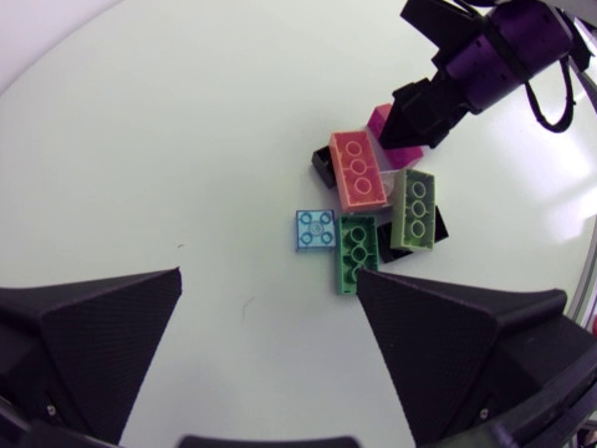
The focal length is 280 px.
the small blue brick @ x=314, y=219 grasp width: 0.030 metres
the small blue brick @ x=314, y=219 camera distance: 0.225 metres
